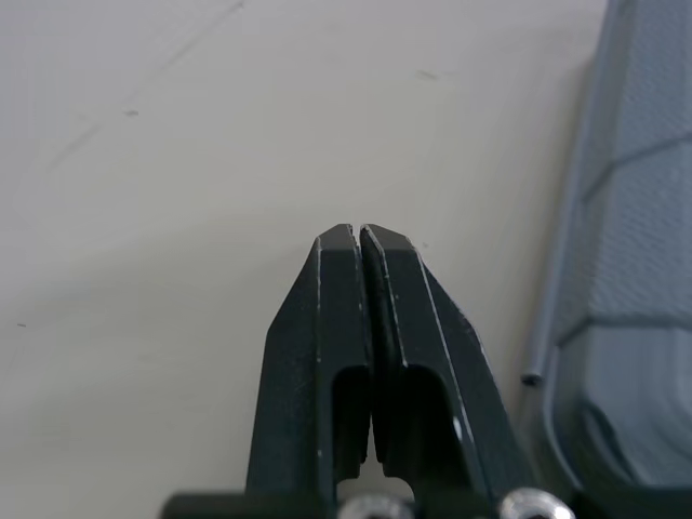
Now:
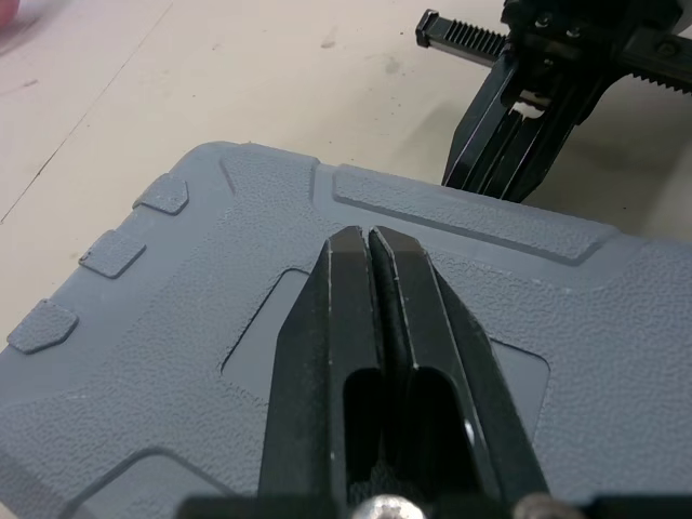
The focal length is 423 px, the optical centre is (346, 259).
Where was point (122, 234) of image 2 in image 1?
moved
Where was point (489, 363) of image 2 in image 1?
on the gripper
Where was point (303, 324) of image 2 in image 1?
on the gripper
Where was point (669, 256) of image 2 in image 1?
out of view
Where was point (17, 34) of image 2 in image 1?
out of view
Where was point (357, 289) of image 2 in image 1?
on the gripper
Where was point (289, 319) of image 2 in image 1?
on the gripper
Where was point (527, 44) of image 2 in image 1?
out of view
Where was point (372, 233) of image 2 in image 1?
on the gripper
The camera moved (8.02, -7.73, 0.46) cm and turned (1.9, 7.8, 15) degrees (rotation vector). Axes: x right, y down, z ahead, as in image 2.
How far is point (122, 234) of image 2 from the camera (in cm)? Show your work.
In image 1: it moved, so can't triangulate
Depth ~ 11.9 cm
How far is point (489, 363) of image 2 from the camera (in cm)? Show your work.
In image 1: it moves with the camera, so can't triangulate
Depth ~ 6.1 cm
